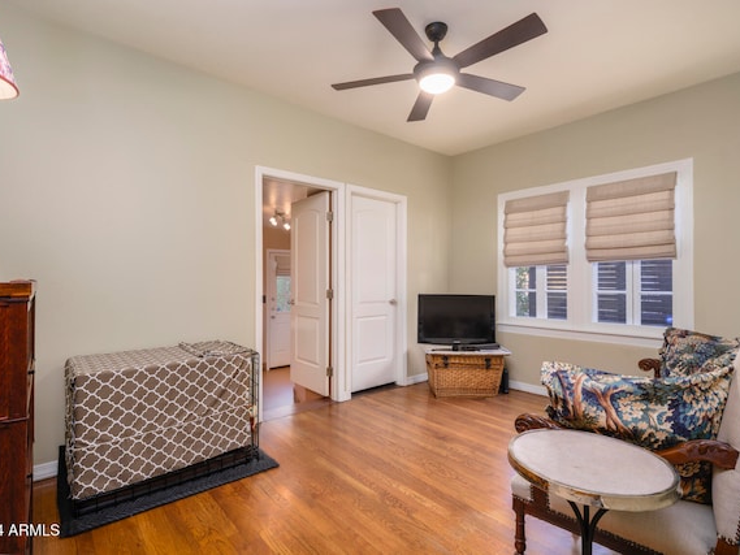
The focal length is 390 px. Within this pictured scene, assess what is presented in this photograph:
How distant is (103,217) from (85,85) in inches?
33.7

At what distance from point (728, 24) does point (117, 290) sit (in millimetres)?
4276

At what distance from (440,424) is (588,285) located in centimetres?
200

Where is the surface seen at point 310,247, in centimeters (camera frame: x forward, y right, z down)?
(428, -64, -32)

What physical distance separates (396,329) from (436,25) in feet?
9.93

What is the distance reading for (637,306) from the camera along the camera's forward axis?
138 inches

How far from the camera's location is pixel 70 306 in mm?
2560

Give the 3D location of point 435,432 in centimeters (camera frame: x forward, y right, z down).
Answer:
(313, 52, 123)

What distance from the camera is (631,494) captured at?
1.02m

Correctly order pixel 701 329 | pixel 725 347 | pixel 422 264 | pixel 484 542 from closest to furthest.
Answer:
1. pixel 484 542
2. pixel 725 347
3. pixel 701 329
4. pixel 422 264

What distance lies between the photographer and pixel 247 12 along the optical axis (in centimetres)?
238

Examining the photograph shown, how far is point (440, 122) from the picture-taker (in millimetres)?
3976

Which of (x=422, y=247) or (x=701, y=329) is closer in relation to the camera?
(x=701, y=329)

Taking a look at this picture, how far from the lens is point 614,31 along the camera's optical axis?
2474mm

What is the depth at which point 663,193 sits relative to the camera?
3.32 meters

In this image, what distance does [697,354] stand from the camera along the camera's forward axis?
2248 mm

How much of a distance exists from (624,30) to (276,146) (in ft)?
8.82

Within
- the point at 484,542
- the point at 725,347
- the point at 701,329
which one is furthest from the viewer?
the point at 701,329

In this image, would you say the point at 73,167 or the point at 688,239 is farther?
the point at 688,239

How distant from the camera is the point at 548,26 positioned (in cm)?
244

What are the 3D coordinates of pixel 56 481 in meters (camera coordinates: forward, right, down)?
(2.47, -1.90, 1.24)

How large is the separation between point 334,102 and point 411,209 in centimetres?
155

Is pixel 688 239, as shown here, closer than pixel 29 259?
No
